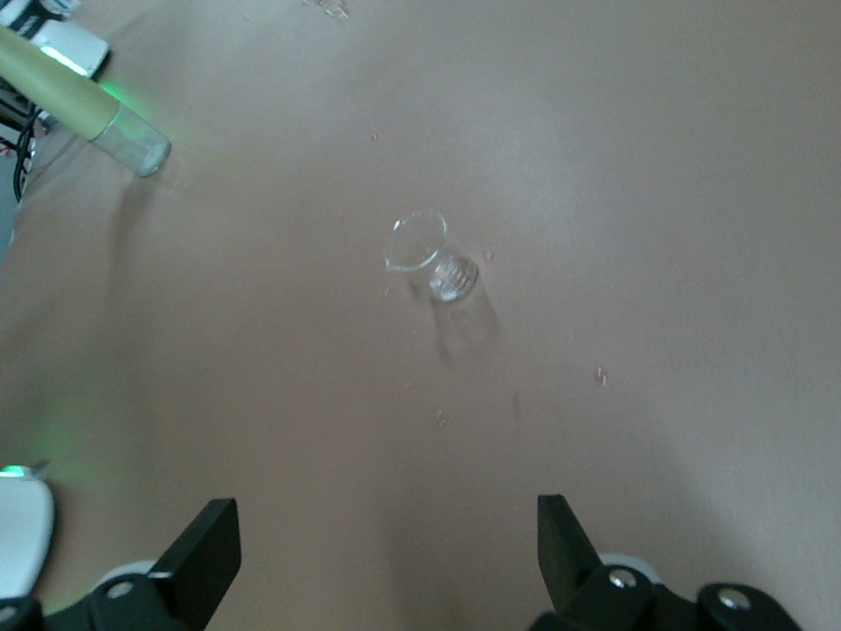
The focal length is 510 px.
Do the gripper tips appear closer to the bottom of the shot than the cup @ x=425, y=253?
yes
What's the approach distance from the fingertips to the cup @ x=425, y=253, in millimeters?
272
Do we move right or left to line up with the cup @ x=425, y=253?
right
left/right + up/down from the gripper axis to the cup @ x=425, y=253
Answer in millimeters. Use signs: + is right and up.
[15, 83]
